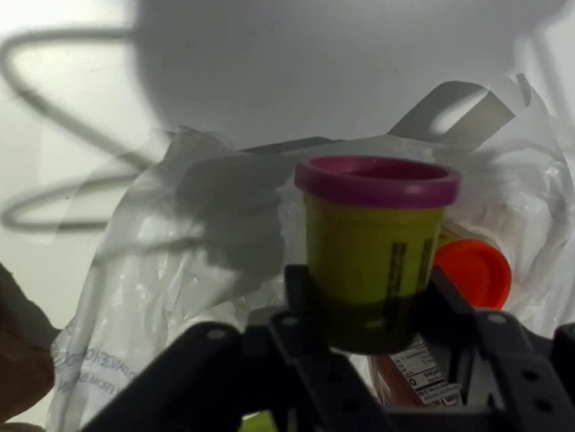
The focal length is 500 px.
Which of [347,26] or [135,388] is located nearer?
[135,388]

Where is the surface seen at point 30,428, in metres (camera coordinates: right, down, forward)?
(-0.145, 0.120, 0.274)

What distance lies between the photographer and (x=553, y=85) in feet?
0.929

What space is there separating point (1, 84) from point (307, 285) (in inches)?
6.63

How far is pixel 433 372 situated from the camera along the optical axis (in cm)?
27.3

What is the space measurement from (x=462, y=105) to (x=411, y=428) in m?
0.220

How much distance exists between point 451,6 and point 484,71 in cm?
4.0

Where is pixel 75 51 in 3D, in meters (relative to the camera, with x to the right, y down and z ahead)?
(-0.094, -0.073, 0.221)

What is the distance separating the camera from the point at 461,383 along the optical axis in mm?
135

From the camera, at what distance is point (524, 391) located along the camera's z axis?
0.092 metres

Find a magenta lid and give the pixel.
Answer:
[378, 192]

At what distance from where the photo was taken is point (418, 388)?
0.870 feet

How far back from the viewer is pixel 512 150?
0.269 m

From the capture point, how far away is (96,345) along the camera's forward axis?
220 millimetres

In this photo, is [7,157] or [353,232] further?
[7,157]

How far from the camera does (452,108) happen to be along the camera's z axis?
10.77 inches

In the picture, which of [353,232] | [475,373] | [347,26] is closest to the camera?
[475,373]

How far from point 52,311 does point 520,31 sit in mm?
287
